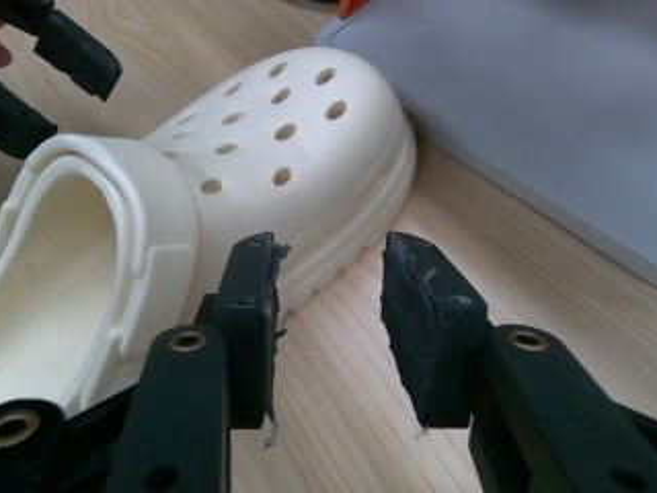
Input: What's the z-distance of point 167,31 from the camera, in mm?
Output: Around 331 mm.
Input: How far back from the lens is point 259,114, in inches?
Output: Looks like 7.1 in.
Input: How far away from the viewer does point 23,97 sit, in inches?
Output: Estimated at 12.8 in.
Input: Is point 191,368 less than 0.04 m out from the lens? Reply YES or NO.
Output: NO
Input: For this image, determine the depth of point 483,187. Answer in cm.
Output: Depth: 22.3 cm.
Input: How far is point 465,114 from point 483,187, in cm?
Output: Around 4.2 cm, point to point.
